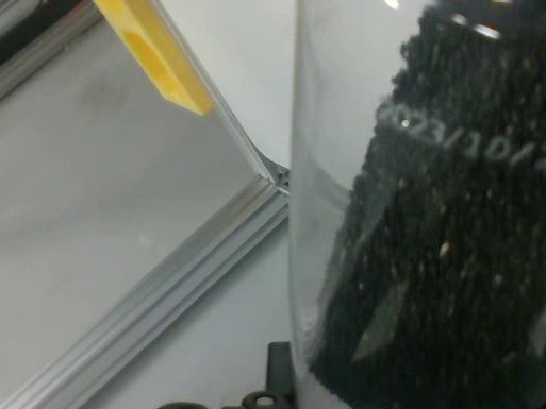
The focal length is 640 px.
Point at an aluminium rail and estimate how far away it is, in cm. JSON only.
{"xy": [152, 308], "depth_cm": 88.8}
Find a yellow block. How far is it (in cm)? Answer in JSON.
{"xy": [159, 53], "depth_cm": 83.4}
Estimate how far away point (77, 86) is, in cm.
148.1
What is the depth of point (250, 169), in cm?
101.0
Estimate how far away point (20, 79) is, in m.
1.57
